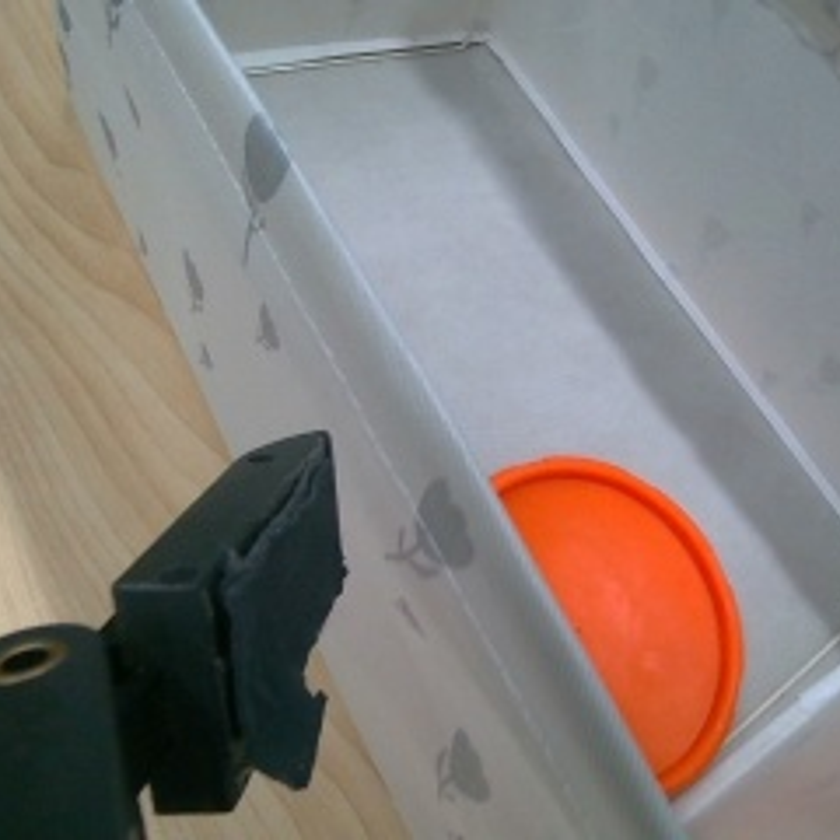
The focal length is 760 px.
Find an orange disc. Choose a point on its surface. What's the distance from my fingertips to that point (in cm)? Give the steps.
Where the fingertips would meet: pixel (598, 464), depth ≈ 11.2 cm
Orange disc: pixel (631, 607), depth ≈ 33.9 cm
Ahead = object depth - fingertip depth = 33.9 - 11.2 = 22.7 cm
Right of the fingertips ≈ 3.3 cm
Down from the fingertips ≈ 7.7 cm
Total distance = √(ahead² + right² + down²) = √(22.7² + 3.3² + 7.7²) = 24.2 cm
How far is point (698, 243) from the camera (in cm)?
44.1
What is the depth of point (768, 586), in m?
0.380
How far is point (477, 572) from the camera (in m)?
0.147
